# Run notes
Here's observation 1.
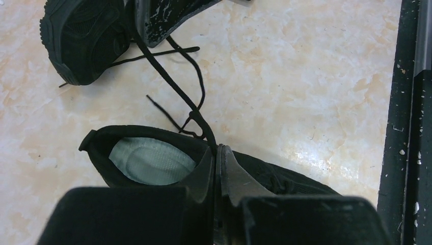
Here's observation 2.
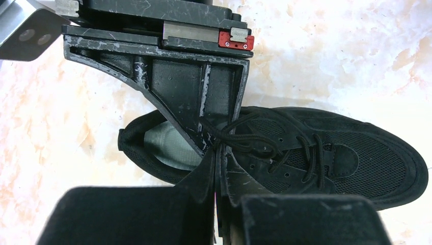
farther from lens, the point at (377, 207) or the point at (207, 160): point at (377, 207)
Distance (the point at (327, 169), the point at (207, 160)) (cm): 12.6
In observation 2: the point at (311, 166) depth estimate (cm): 17.9
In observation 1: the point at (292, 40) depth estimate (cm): 35.9
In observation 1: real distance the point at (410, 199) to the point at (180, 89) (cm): 33.2
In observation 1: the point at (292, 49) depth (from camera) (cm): 35.2
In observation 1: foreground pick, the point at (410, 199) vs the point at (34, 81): point at (410, 199)
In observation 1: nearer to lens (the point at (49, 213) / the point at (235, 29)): point at (49, 213)
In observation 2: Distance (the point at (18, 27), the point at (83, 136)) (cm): 25.9
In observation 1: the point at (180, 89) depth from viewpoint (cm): 32.8
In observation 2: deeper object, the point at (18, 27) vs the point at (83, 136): point at (83, 136)
